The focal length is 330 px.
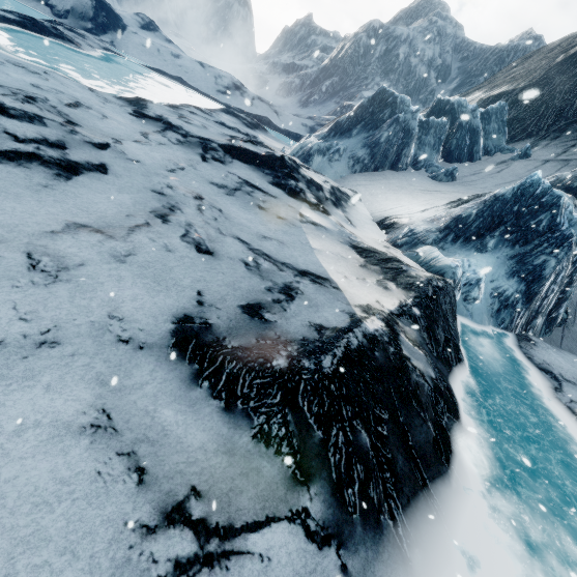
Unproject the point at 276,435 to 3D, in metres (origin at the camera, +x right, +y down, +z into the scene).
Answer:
(-0.17, 1.92, 4.48)

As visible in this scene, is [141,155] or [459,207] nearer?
[141,155]

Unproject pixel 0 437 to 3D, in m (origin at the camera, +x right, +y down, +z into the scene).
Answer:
(-2.76, 1.42, 3.14)

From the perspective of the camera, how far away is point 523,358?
12.5 m

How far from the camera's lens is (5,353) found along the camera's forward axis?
3.74 metres

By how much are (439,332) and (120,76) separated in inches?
1109

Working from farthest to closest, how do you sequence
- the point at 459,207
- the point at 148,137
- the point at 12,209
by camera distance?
the point at 459,207, the point at 148,137, the point at 12,209

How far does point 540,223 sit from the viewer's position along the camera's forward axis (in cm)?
1613

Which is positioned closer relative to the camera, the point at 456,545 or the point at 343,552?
the point at 343,552

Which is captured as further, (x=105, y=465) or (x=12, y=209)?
(x=12, y=209)

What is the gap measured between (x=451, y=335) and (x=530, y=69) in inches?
1500

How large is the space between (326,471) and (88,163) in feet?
28.9

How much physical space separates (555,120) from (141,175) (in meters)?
37.1

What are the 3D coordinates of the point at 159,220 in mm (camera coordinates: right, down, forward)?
(-3056, -1627, 7601)

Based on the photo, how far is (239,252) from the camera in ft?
25.8

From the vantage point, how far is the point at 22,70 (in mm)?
11544

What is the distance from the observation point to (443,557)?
15.7 ft

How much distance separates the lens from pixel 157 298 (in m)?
5.54

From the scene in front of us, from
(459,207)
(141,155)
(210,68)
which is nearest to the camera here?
(141,155)

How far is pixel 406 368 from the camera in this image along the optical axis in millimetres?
6826

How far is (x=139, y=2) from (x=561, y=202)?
86.8 meters

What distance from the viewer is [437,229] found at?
1644 centimetres

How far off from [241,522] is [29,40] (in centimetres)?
2891
